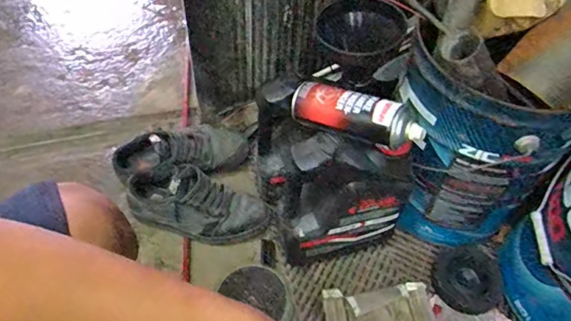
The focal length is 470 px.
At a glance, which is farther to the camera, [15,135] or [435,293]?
[15,135]

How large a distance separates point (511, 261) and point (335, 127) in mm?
411

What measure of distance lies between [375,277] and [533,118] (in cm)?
39.3

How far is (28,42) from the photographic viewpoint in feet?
4.024

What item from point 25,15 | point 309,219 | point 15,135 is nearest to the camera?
point 309,219

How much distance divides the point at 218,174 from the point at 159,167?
116 mm

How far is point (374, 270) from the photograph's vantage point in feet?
2.825

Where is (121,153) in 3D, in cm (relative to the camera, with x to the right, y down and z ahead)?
(-32.4, -1.4, 91.7)

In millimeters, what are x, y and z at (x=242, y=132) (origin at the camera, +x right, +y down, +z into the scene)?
(-93, -61, 1009)

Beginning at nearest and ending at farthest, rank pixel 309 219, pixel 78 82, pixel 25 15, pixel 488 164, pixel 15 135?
pixel 488 164 < pixel 309 219 < pixel 15 135 < pixel 78 82 < pixel 25 15

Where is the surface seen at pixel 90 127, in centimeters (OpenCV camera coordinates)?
(-44.9, -7.5, 106.6)

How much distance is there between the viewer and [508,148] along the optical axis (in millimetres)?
642

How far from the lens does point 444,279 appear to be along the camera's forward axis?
83.7cm

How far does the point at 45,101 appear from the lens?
1.102m

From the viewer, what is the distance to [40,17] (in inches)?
51.29

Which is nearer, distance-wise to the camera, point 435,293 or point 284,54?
point 435,293

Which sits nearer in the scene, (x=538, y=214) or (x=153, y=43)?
(x=538, y=214)

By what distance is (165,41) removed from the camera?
1.254 metres

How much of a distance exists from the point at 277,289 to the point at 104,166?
1.520 feet

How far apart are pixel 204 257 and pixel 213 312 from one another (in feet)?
1.817

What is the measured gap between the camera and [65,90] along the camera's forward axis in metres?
1.131

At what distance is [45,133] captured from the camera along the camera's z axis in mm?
1043

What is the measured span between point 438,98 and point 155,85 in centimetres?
73.6
